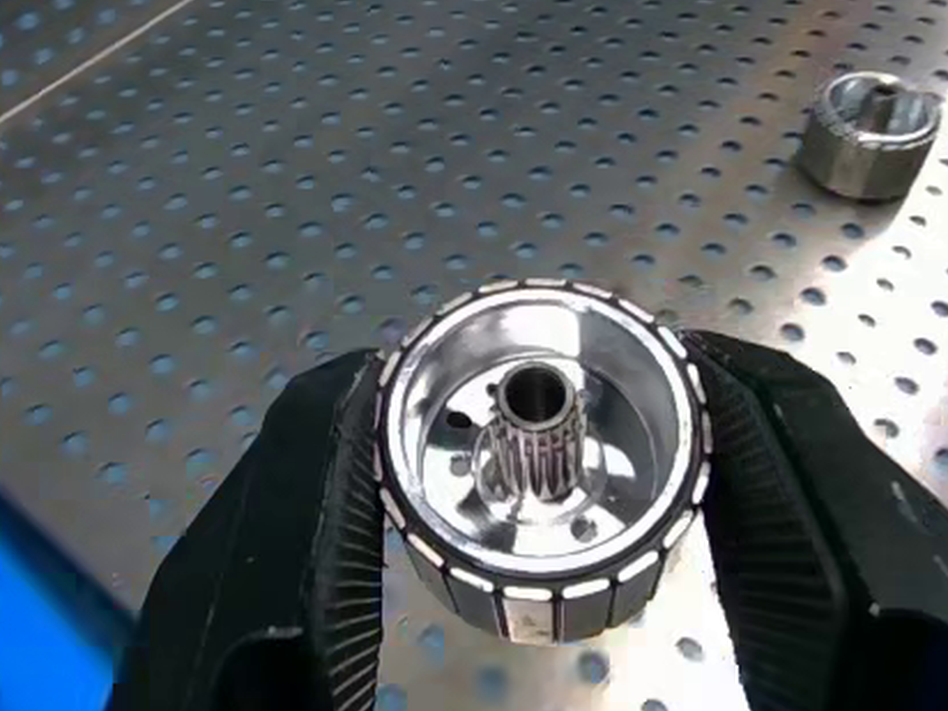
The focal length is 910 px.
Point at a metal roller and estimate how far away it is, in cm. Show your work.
Position in the image: (870, 127)
Endpoints: (842, 193), (892, 77)
Span in the image = sqrt((892 - 842)**2 + (193 - 77)**2) = 126 px
True span ~ 3.9 cm
Distance = focal length * true span / span in the image = 910 * 3.9 / 126 = 28.2 cm
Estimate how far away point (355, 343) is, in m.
0.246
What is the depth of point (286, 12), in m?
0.355
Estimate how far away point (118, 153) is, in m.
0.300
